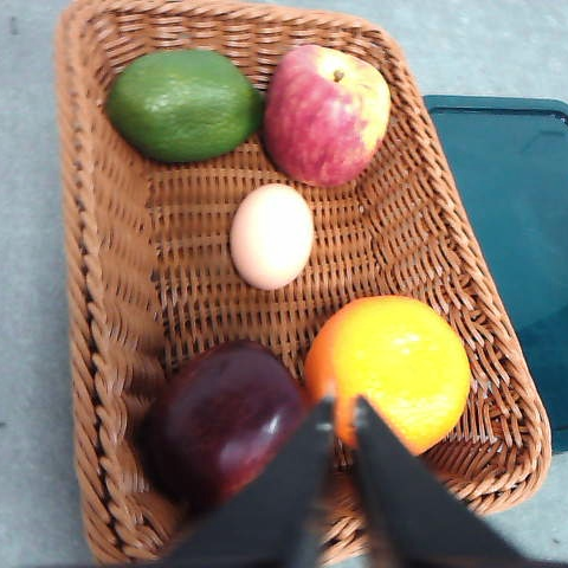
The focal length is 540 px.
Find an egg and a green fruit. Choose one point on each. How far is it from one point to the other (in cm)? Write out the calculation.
Egg: pixel (271, 225), depth ≈ 27.1 cm
Green fruit: pixel (182, 105), depth ≈ 27.7 cm
Gap across the image ≈ 7.7 cm
Depth gap = 27.7 - 27.1 = 0.6 cm
Distance = √(gap across the image² + depth gap²) = √(7.7² + 0.6²) = 7.7 cm
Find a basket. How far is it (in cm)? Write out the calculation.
Location: (156, 290)
Edge pixels: (67, 286), (471, 230)
Apparent span = √((471 - 67)² + (286 - 230)²) = 408 px
Real span ≈ 19.6 cm
Distance from the camera = focal length × real span / apparent span = 540 × 19.6 / 408 = 25.9 cm
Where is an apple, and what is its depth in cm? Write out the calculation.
Location: (327, 101)
Edge pixels: (302, 182), (345, 54)
Apparent span = √((345 - 302)² + (182 - 54)²) = 135 px
Real span ≈ 7.5 cm
Distance from the camera = focal length × real span / apparent span = 540 × 7.5 / 135 = 30.0 cm
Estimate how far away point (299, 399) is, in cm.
22.1
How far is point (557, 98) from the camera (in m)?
0.48
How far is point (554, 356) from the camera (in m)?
0.35
